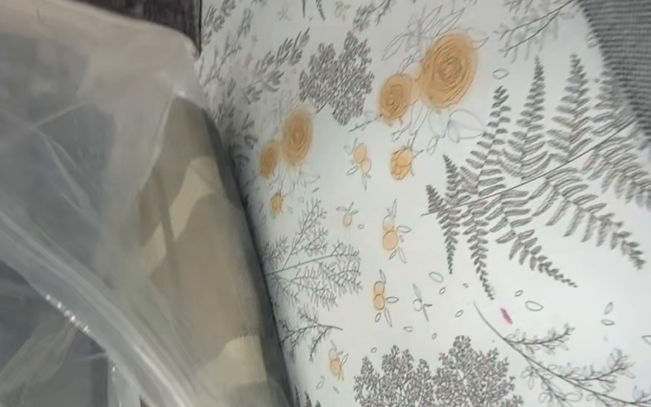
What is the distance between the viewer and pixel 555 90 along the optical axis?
0.224 meters

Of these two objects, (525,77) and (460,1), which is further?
(460,1)

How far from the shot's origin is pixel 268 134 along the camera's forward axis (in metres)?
0.419

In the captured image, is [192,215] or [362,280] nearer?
[362,280]

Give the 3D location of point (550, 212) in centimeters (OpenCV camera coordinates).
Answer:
(10.6, 0.4, 22.2)

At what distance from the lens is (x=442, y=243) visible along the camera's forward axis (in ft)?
0.884

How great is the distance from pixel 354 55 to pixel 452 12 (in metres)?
0.083

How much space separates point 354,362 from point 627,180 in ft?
0.635

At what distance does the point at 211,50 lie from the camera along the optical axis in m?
0.514

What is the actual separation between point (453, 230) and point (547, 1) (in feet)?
0.379

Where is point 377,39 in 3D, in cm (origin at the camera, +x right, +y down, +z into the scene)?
(3.6, -10.0, 32.2)

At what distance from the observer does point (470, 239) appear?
0.838 feet

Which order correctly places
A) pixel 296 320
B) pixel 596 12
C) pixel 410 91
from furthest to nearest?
pixel 296 320
pixel 410 91
pixel 596 12

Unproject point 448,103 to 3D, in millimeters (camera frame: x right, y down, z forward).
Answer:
(70, -52, 273)

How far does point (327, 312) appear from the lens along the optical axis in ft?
1.127

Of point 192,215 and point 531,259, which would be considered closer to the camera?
point 531,259

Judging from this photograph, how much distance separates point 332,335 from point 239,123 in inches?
8.37

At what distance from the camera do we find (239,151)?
17.98 inches

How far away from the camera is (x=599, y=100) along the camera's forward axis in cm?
20.8

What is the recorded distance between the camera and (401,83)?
0.995 feet

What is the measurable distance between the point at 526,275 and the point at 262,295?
221 millimetres

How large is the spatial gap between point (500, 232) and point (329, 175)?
14.2 cm

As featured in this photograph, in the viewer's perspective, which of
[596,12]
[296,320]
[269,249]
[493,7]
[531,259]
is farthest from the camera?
[269,249]
